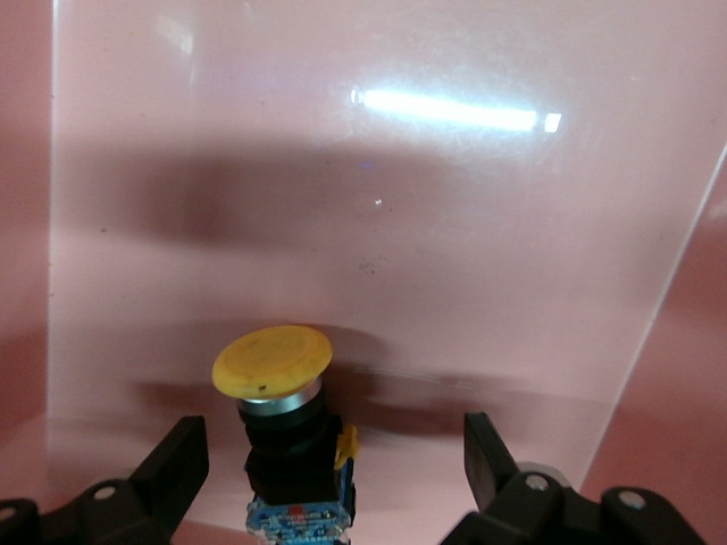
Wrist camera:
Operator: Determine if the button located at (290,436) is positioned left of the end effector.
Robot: yes
